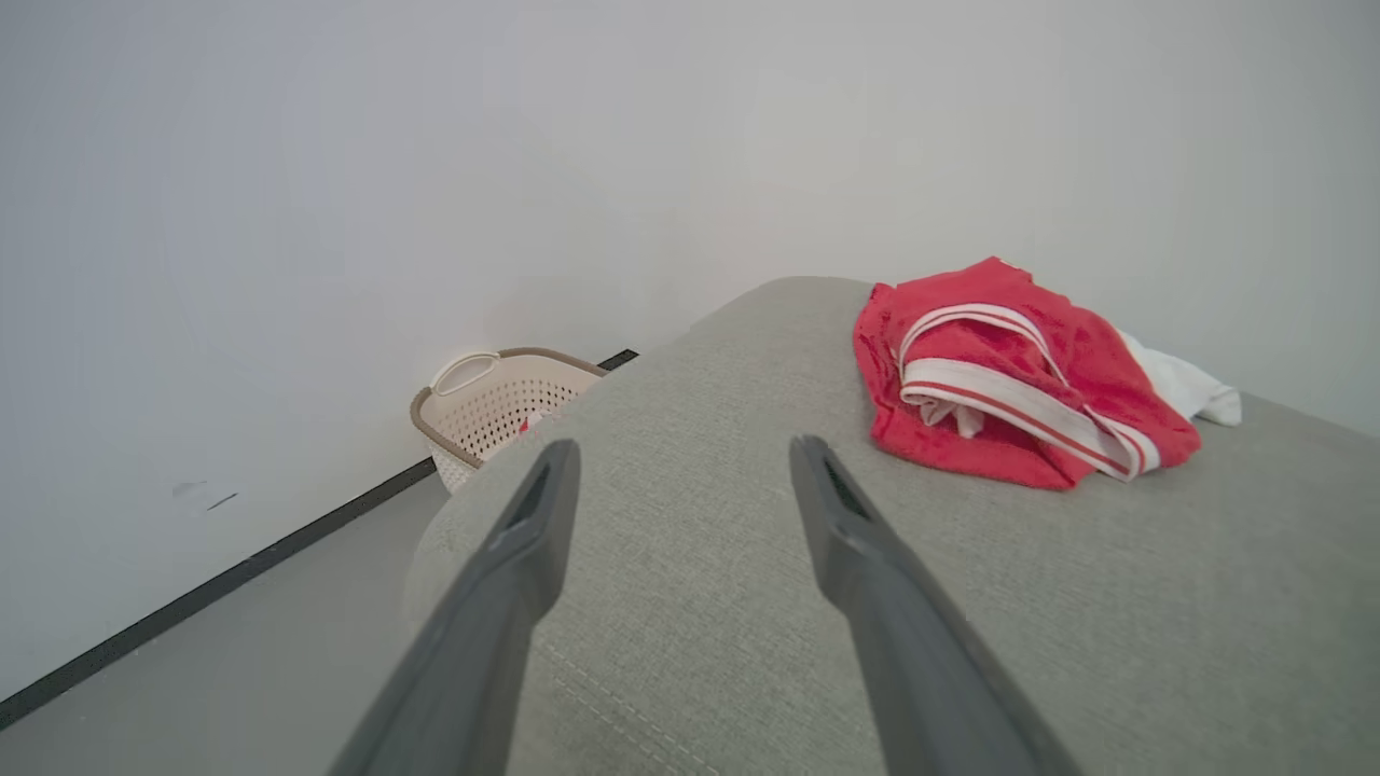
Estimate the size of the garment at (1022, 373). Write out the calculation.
Actual size ≈ 26.9 cm
Edges: (854, 341), (1239, 416)
Size in the image = √((1239 − 854)² + (416 − 341)²) = 392 px
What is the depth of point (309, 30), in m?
0.516
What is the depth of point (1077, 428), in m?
0.296
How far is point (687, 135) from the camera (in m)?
0.792
